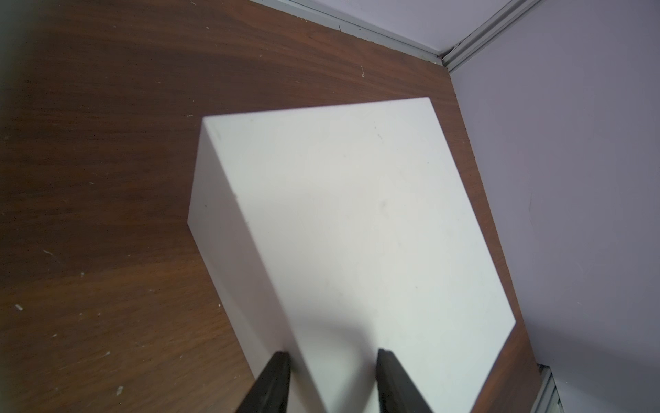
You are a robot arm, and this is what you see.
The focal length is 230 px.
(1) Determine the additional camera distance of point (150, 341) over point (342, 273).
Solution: 0.074 m
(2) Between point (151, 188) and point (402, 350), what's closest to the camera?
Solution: point (402, 350)
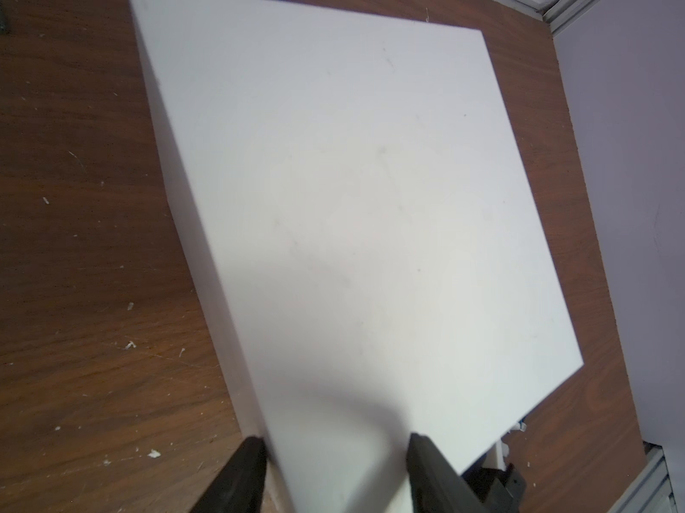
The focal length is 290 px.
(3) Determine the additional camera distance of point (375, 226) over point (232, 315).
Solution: 0.026 m
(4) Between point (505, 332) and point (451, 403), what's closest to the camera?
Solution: point (451, 403)
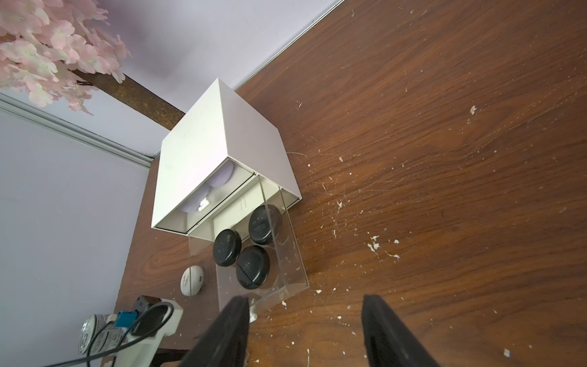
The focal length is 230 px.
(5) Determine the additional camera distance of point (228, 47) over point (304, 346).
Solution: 0.293 m
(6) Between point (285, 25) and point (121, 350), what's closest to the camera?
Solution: point (121, 350)
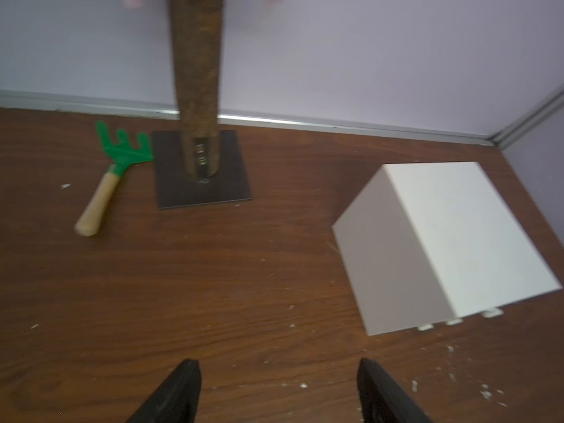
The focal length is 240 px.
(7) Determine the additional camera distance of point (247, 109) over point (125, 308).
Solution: 0.222 m
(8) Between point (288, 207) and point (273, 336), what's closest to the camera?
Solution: point (273, 336)
